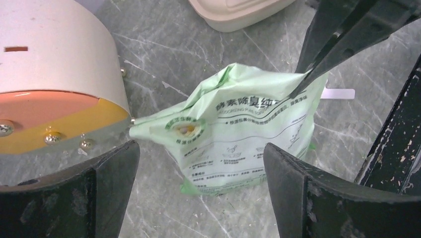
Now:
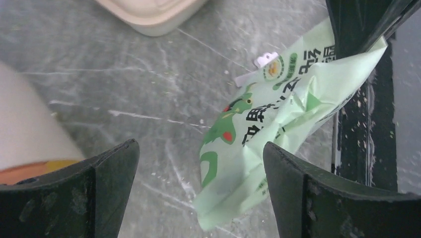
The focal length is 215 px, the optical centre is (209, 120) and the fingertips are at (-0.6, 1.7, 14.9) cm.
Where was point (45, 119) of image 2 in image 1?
[114, 72]
